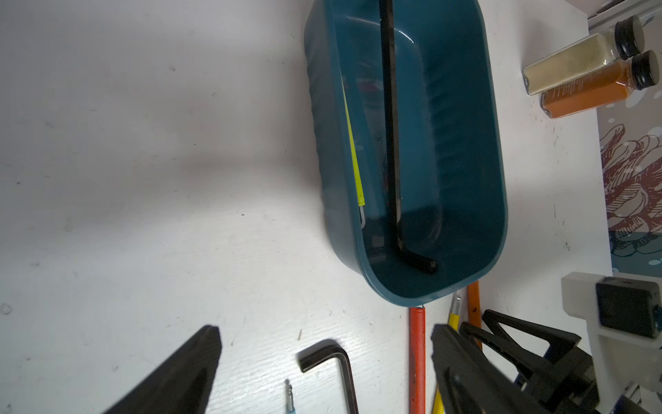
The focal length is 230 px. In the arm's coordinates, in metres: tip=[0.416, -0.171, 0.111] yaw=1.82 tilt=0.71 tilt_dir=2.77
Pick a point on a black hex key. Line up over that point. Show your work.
Black hex key: at (392, 143)
Where the gripper would land: (271, 282)
Offset right in the picture ≈ 0.102 m
Offset up in the picture ≈ 0.110 m
Picture right, in the arm's axes = (cos(yaw), sin(yaw)) = (cos(1.82), sin(1.82)) = (-0.247, 0.969)
Picture up, in the arm's axes = (-sin(yaw), cos(yaw)) = (-0.969, -0.247)
Move = offset right * picture right + offset up * picture up = 0.102 * (-0.247, 0.969) + 0.110 * (-0.969, -0.247) = (-0.132, 0.072) m
New position = tip + move = (0.416, -0.171) + (-0.132, 0.072) = (0.284, -0.099) m
Distance to move = sqrt((-0.132)^2 + 0.072^2) = 0.150 m
Lined up already (within 0.02 m)? 0.150 >= 0.02, so no
